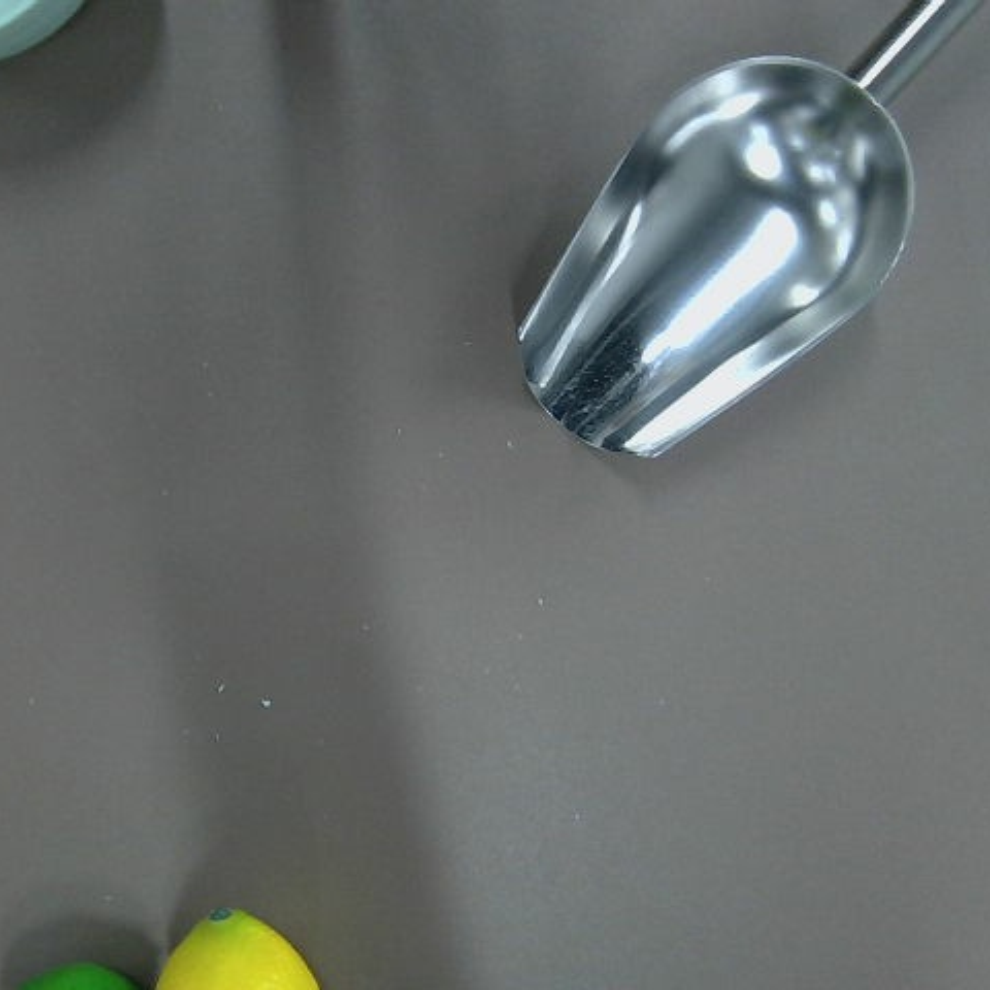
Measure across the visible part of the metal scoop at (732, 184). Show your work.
Actual size ≈ 9.9 cm
Endpoints: (652, 124), (875, 291)
Size in the image = √((875 - 652)² + (291 - 124)²) = 279 px
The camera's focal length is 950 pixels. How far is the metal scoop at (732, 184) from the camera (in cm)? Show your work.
Depth = focal length × actual size / size in the image = 950 × 9.9 / 279 = 33.7 cm
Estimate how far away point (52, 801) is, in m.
0.397
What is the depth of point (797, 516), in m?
0.370
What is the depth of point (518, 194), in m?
0.374
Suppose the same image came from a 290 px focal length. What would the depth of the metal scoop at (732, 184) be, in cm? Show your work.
Depth = focal length × actual size / size in the image = 290 × 9.9 / 279 = 10.3 cm
